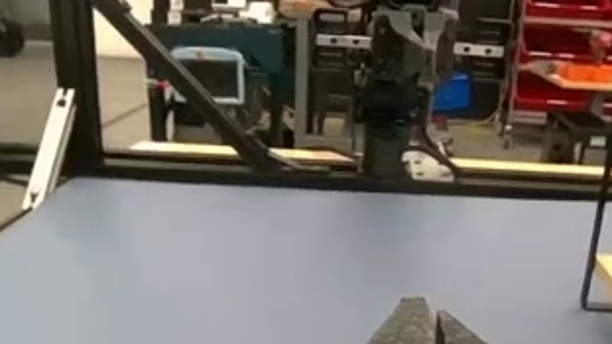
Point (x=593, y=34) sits 10.6 feet from the camera.
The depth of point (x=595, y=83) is 9.1 feet.
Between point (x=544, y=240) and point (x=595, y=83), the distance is 8.1 feet.
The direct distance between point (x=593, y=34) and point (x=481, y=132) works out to 2.5 feet.
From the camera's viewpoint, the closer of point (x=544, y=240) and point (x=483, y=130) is point (x=544, y=240).
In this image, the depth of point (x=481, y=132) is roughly 11.6 feet.
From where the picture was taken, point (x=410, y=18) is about 1.9 feet away.
